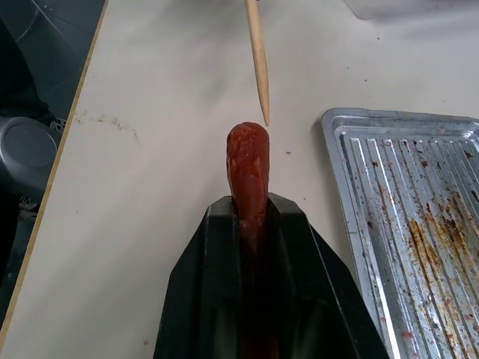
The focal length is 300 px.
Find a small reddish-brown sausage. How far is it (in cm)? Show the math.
Pixel: (248, 140)
Edges: (248, 123), (248, 250)
Size in pixels = 250 − 123 = 127 px
Physical size ≈ 3.7 cm
Distance = focal length × physical size ÷ size in pixels = 300 × 3.7 ÷ 127 = 8.7 cm
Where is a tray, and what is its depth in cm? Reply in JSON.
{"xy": [406, 167], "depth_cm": 20.7}
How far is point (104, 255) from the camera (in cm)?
15.9
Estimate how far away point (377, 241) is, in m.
0.178
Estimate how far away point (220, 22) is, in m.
0.272
